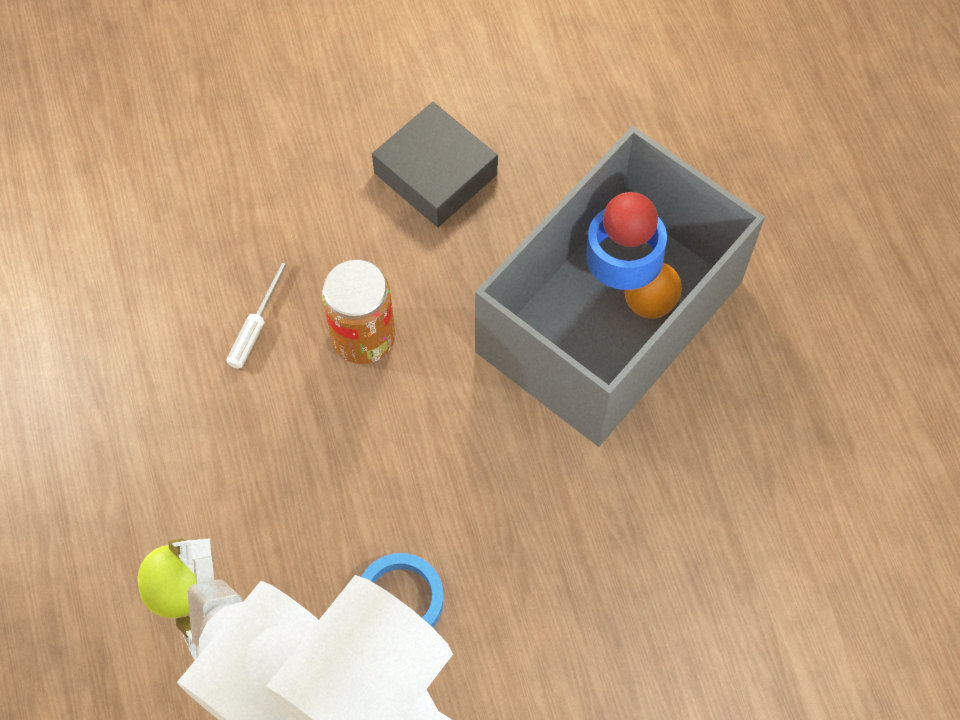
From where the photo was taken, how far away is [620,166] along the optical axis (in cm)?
185.3

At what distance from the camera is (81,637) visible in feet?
5.650

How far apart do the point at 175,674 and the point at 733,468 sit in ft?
2.329

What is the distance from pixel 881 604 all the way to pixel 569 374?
0.460 meters

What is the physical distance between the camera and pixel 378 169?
195.8 centimetres

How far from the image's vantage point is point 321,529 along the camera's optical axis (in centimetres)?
177.6

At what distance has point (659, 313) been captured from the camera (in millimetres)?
1847

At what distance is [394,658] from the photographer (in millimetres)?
1188

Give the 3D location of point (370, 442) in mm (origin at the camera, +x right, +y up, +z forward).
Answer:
(-135, -102, 1822)

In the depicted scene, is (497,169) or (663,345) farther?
(497,169)

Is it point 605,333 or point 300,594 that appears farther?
point 605,333

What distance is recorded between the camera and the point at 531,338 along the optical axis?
1.704 meters

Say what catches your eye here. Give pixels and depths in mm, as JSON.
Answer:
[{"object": "jar", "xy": [359, 311], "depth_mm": 1740}]

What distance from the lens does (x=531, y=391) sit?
6.027 ft

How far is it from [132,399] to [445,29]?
0.685 metres

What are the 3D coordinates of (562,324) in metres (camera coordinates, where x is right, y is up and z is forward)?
(0.106, 0.045, 1.885)

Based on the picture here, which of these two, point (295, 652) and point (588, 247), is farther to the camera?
point (588, 247)

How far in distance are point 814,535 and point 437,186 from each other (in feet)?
2.125
